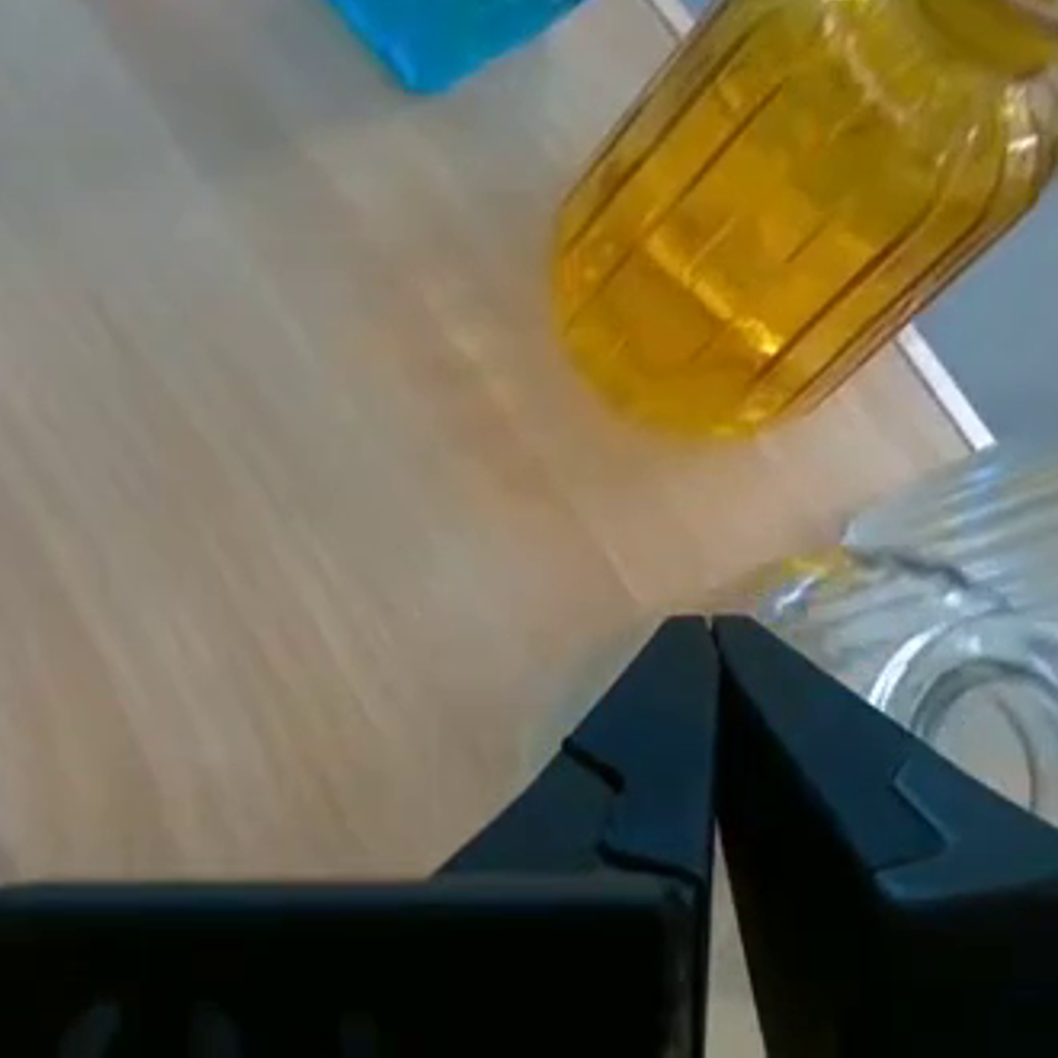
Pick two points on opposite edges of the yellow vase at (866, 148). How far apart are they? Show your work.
True size ≈ 5.2 cm
Edge pixels: (709, 17), (983, 245)
Size in the image = √((983 − 709)² + (245 − 17)²) = 356 px
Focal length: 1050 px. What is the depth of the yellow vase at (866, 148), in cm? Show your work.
Depth = focal length × true size ÷ size in the image = 1050 × 5.2 ÷ 356 = 15.3 cm
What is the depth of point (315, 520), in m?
0.186
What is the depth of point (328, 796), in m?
0.175
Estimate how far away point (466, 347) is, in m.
0.204
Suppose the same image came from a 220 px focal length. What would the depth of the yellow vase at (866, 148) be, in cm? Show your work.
Depth = focal length × true size ÷ size in the image = 220 × 5.2 ÷ 356 = 3.2 cm
